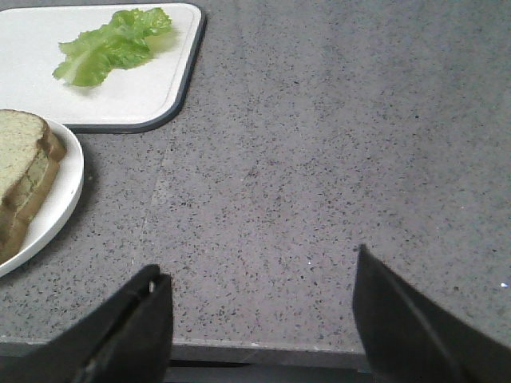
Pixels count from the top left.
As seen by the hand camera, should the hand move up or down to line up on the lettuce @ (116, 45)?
Shift up.
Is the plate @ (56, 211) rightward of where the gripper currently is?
No
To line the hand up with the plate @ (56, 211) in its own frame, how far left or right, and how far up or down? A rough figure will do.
It's 17 centimetres left and 7 centimetres down in the gripper's frame.
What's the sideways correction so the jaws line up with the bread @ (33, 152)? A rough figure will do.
18 centimetres left.
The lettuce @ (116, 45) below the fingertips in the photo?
No.
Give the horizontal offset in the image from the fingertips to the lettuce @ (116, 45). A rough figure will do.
Best guess: 16 centimetres left.
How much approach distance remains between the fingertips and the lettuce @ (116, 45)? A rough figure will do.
38 centimetres ahead.
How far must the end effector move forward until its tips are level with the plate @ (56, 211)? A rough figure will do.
Around 20 centimetres forward.
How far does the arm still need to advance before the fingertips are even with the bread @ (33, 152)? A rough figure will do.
That'd be 21 centimetres.
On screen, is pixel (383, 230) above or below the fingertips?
In the image, pixel (383, 230) is above the fingertips.
